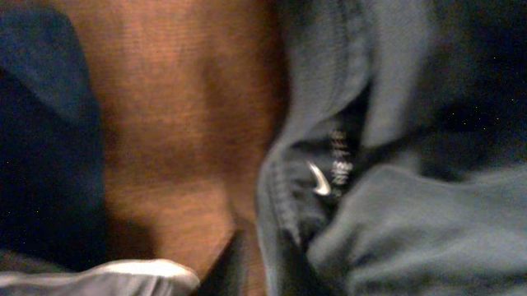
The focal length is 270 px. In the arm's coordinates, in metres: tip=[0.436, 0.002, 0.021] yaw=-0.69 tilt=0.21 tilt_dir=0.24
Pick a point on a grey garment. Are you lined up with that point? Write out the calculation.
Grey garment: at (420, 234)
Going straight down, the gripper lands at: (256, 214)
Offset right in the image ≈ 0.075 m
Offset up in the image ≈ -0.013 m
Image right, in the arm's axes = (cos(yaw), sin(yaw)) = (cos(-0.69), sin(-0.69)) = (0.771, -0.637)
Image up, in the arm's axes = (-sin(yaw), cos(yaw)) = (0.637, 0.771)
Move = offset right * image right + offset up * image up = 0.075 * (0.771, -0.637) + (-0.013) * (0.637, 0.771) = (0.050, -0.058) m
New position = tip + move = (0.436, 0.002) + (0.050, -0.058) = (0.486, -0.056) m
Distance to move = sqrt(0.050^2 + (-0.058)^2) = 0.077 m
Lined up (within 0.02 m)? 0.077 >= 0.02, so no
